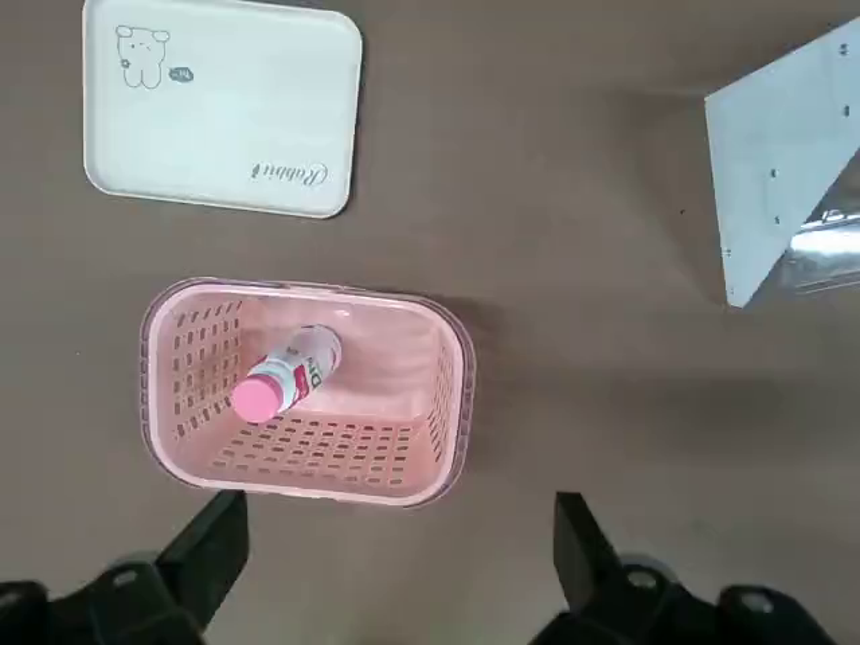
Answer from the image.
1. Held at the same distance in front of a wrist camera, which would block less of the view, the pink basket near (380,436) or the pink cap near (258,397)?
the pink cap
2. Which one would leave more free room on a small plate if set down on it, the pink basket near (380,436) or the pink cap near (258,397)?
the pink cap
